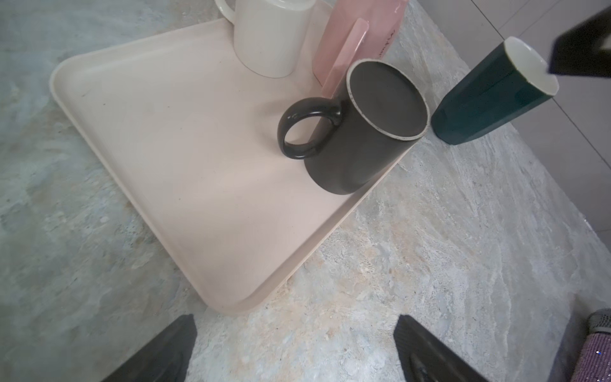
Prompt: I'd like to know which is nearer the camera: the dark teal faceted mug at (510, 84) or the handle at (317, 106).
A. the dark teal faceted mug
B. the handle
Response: B

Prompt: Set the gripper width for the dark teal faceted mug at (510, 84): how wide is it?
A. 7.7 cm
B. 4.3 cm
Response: A

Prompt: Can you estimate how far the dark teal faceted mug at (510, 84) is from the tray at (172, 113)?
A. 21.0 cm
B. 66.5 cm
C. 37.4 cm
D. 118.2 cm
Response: C

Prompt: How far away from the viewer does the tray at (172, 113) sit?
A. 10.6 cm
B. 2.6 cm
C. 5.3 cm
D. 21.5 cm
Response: D

